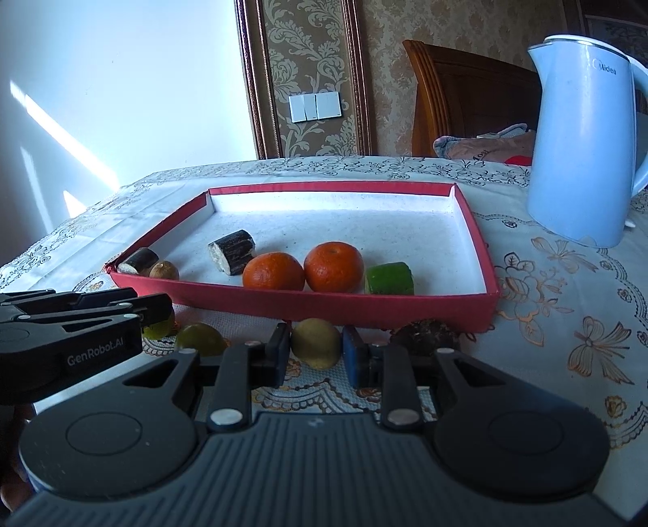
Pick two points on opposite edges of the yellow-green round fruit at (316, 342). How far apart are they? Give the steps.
Physical size ≈ 2.1 cm
Opposite edges: (304, 362), (329, 323)
Size in pixels = √((329 - 304)² + (362 - 323)²) = 46 px
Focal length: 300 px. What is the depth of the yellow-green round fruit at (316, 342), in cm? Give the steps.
Depth = focal length × physical size / size in pixels = 300 × 2.1 / 46 = 13.7 cm
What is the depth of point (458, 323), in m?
0.166
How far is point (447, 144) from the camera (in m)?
0.985
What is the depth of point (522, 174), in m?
0.426
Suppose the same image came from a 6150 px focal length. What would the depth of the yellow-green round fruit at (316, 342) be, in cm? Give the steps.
Depth = focal length × physical size / size in pixels = 6150 × 2.1 / 46 = 280.8 cm
